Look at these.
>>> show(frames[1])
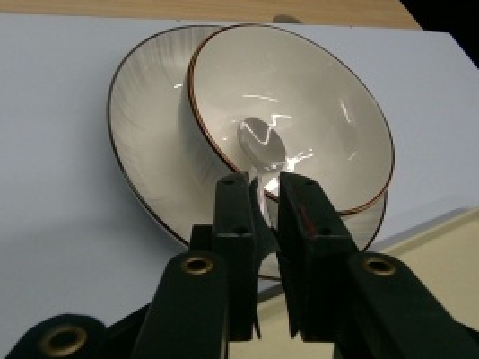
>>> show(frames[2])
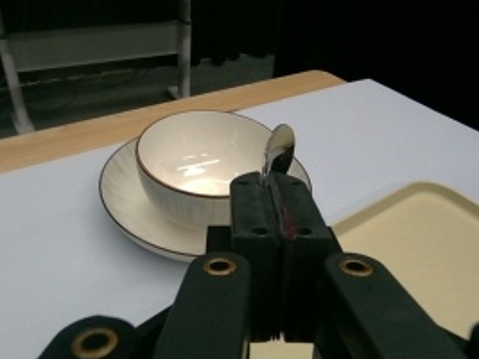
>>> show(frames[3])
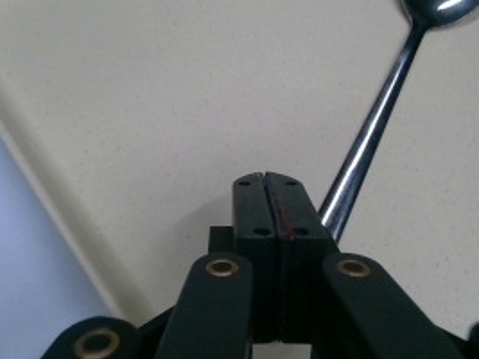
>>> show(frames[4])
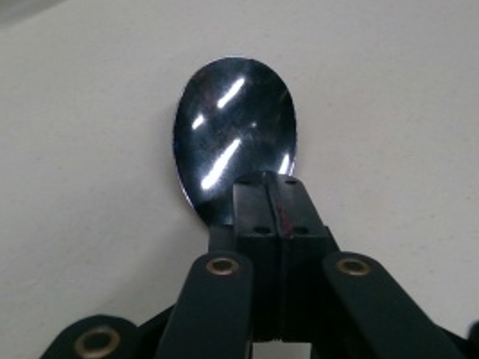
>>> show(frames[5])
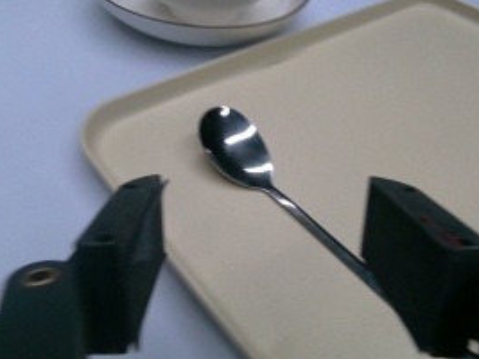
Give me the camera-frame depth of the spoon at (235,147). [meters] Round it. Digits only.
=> 0.21
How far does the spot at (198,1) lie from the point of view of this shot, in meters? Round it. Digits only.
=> 0.27
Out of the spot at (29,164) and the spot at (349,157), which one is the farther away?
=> spot at (349,157)
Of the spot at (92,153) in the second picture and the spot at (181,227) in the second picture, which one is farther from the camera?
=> spot at (92,153) in the second picture
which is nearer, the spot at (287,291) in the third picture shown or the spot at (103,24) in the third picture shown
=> spot at (287,291) in the third picture shown
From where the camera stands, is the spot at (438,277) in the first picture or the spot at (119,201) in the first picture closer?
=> spot at (119,201) in the first picture
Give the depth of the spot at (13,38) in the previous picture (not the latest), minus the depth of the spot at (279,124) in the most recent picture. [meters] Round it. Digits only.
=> -0.11
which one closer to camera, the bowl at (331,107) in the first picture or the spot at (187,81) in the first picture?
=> spot at (187,81) in the first picture
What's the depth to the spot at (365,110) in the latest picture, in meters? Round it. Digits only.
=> 0.27
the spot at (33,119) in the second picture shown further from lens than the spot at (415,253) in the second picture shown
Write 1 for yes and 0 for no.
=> 1
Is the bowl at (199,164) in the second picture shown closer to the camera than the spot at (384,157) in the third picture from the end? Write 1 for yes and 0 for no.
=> 0
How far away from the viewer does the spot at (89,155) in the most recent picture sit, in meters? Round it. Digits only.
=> 0.19
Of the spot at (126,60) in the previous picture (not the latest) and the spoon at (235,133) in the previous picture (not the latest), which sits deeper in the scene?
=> spot at (126,60) in the previous picture (not the latest)
